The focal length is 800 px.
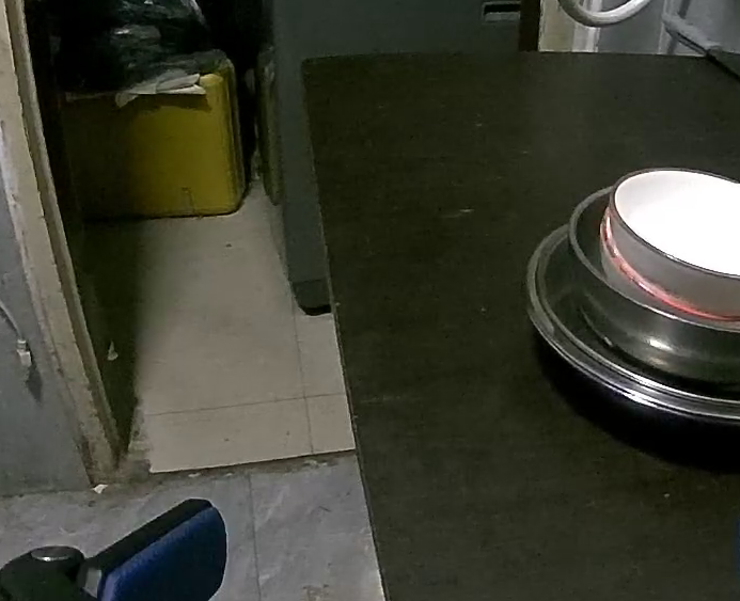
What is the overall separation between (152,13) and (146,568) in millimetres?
1814

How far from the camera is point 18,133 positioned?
95.5cm

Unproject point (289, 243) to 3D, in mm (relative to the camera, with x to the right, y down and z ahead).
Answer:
(-160, -112, 1580)

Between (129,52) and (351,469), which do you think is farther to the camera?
(129,52)

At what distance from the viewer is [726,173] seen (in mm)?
517

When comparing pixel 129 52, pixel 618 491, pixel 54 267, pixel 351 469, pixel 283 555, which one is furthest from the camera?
pixel 129 52

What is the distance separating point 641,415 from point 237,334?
134.9cm

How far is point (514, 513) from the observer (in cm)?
28.1

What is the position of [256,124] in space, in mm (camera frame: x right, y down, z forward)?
(-289, -438, 1955)

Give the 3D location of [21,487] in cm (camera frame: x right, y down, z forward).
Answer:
(-61.0, 31.4, 126.2)

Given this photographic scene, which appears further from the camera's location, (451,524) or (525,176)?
(525,176)

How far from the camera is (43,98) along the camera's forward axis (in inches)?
40.13

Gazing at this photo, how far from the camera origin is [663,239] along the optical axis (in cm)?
29.9

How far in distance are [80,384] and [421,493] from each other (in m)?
1.013

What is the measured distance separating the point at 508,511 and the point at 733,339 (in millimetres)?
107

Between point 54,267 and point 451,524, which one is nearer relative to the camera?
point 451,524

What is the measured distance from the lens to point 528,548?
26.8 cm

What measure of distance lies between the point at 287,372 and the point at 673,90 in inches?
40.08

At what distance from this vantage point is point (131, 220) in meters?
1.982

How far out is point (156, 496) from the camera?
1.272m

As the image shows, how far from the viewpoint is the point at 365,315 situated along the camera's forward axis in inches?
15.22

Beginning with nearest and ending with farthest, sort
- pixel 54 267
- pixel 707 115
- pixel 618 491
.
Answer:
pixel 618 491, pixel 707 115, pixel 54 267

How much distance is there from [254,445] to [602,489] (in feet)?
3.685
